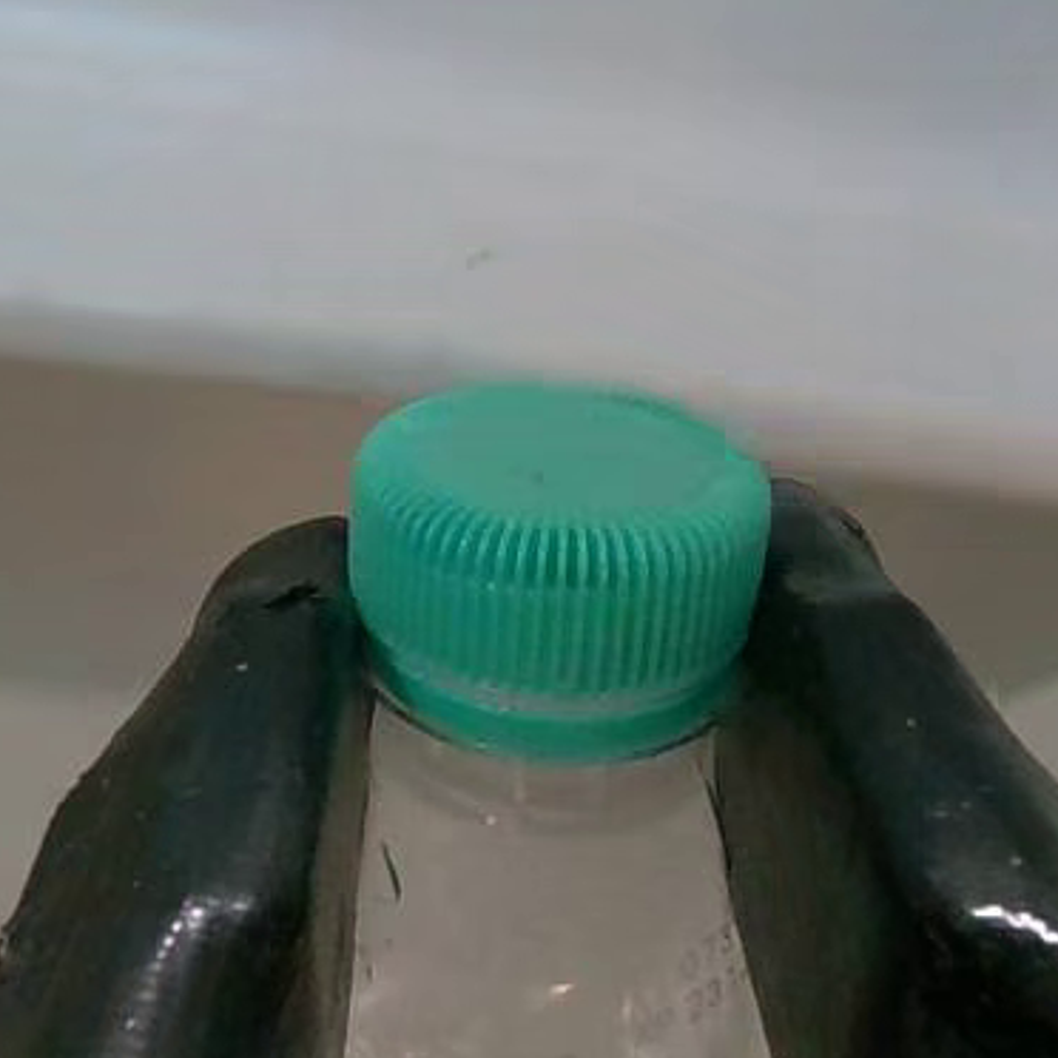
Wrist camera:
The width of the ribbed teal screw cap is 28 mm.
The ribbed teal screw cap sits 71 mm from the camera.
